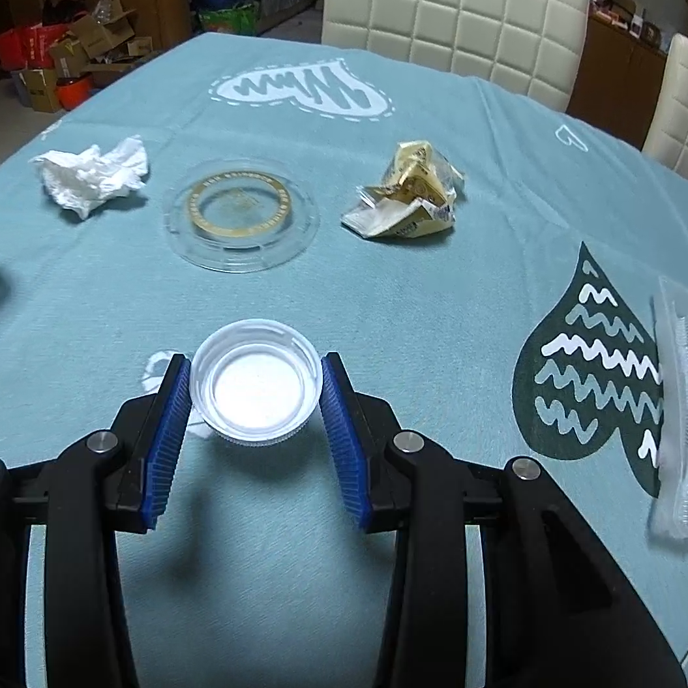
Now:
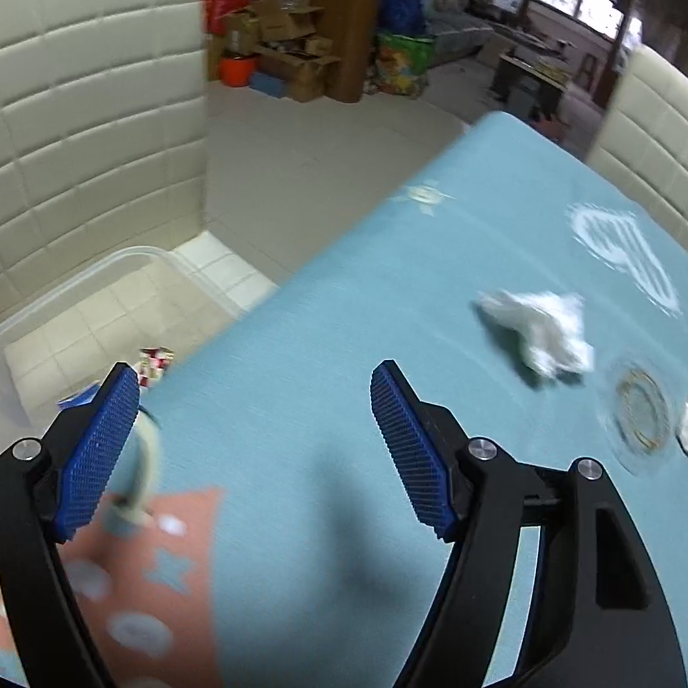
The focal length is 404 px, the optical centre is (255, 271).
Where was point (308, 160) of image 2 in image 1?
hidden
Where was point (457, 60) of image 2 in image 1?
[295, 15]
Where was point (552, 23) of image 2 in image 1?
out of view
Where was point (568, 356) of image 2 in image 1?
[87, 183]
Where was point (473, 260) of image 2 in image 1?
hidden
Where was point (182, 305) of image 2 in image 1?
out of view
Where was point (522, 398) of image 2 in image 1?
[53, 234]
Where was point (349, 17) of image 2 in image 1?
[160, 9]
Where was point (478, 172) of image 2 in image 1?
[120, 90]
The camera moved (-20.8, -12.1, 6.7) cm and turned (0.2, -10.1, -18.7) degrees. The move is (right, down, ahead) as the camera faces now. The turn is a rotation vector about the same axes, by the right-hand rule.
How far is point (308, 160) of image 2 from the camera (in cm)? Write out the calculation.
Match in image 1: hidden, so can't triangulate
Depth ≈ 168.3 cm
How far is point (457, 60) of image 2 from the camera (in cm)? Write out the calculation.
Match in image 1: (295, 15)
Lens distortion: too large to triangulate
Depth ≈ 308.7 cm
